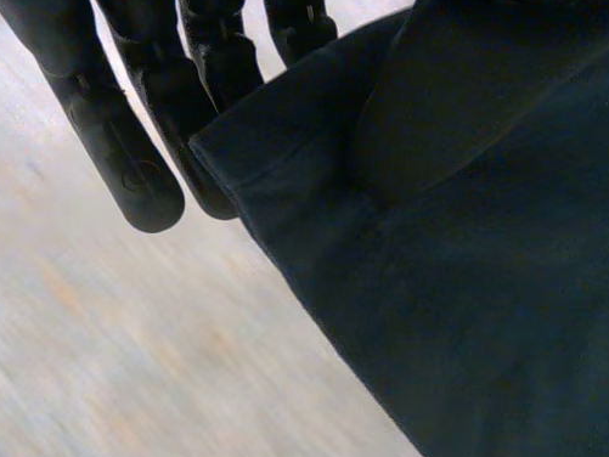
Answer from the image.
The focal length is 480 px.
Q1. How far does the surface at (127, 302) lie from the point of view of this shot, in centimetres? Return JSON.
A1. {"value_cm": 58.4}

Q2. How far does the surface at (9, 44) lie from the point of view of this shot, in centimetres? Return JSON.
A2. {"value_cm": 66.3}

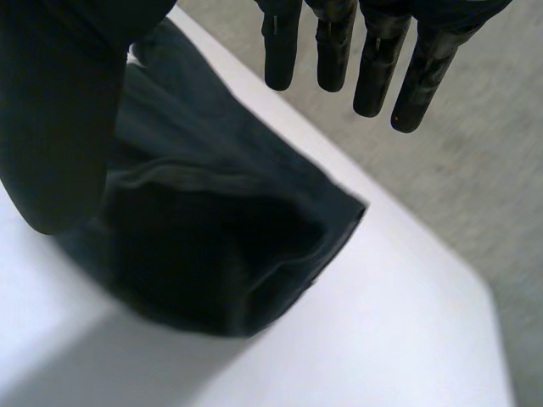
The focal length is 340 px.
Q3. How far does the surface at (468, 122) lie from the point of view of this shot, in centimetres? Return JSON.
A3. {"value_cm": 60.4}

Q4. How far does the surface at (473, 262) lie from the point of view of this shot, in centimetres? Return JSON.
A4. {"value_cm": 68.2}

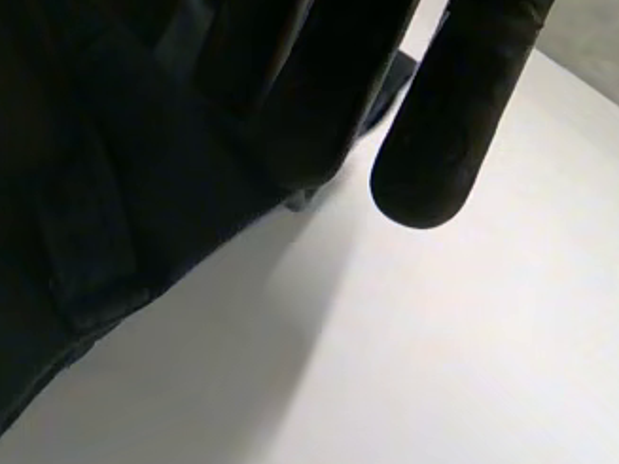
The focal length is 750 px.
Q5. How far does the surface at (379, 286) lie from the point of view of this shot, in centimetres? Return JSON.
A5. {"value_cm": 29.7}

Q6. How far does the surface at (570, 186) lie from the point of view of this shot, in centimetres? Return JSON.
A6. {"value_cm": 45.7}

